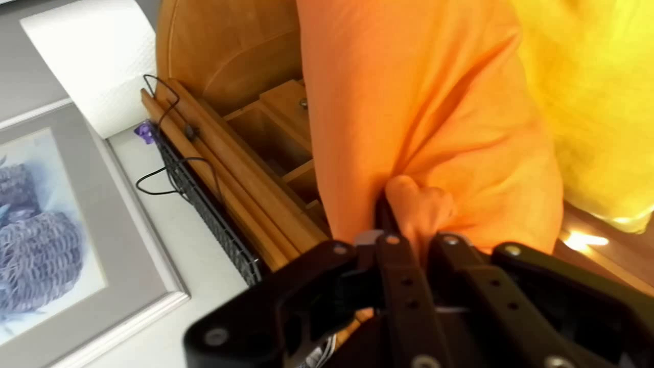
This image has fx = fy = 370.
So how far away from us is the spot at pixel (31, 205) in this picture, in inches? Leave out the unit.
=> 34.9
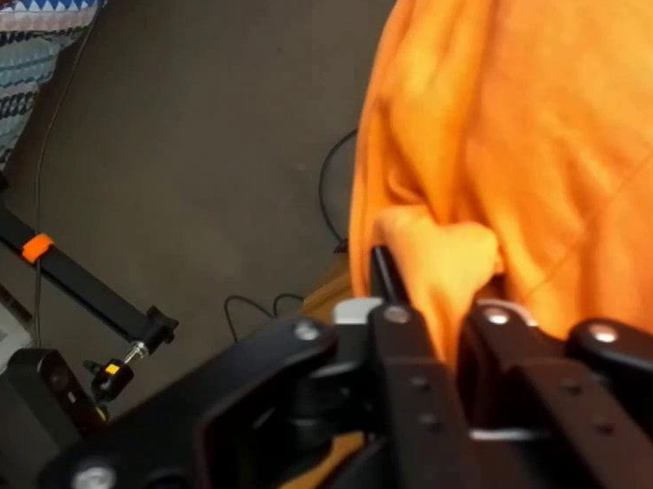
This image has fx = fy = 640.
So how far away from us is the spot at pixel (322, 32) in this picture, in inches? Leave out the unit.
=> 56.4
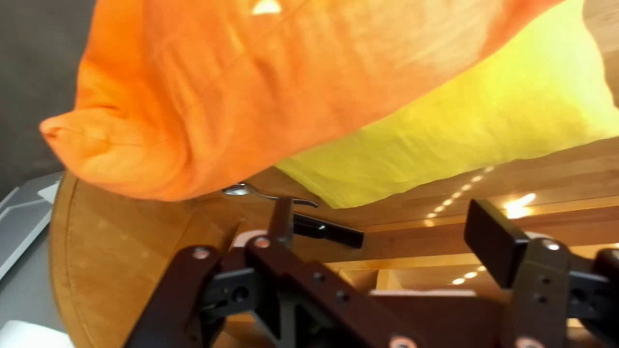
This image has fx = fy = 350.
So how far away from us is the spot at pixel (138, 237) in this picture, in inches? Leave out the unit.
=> 27.7
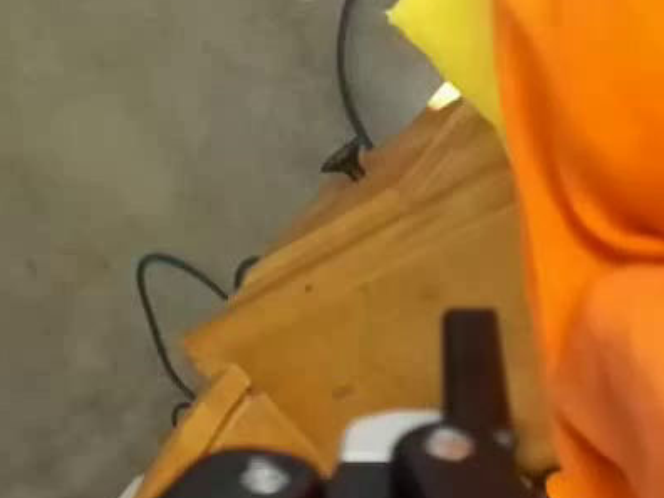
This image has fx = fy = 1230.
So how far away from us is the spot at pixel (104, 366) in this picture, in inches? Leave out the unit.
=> 92.5
